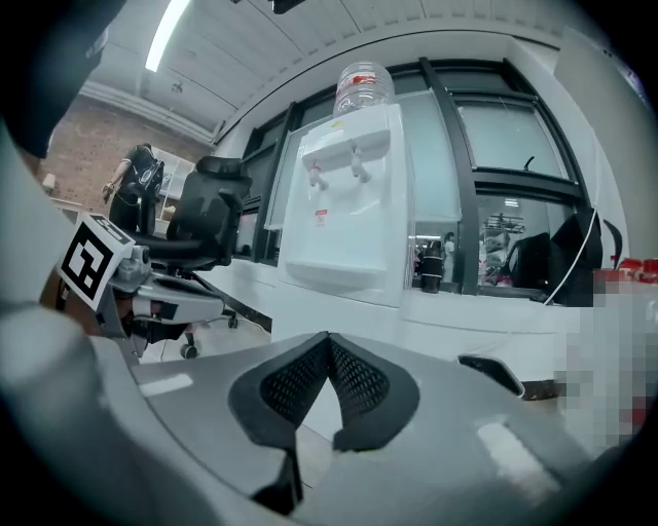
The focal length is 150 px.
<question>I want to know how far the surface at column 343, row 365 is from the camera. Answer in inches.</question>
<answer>Roughly 3.1 inches from the viewpoint.</answer>
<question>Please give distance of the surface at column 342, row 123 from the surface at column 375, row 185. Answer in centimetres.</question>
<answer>About 19.7 centimetres, straight-line.</answer>
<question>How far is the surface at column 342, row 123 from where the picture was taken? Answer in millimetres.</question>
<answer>Around 316 millimetres.</answer>
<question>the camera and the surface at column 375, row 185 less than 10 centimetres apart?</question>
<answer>no</answer>
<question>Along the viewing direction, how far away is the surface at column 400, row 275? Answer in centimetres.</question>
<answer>About 22.8 centimetres.</answer>
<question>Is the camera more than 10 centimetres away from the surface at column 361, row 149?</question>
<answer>yes</answer>
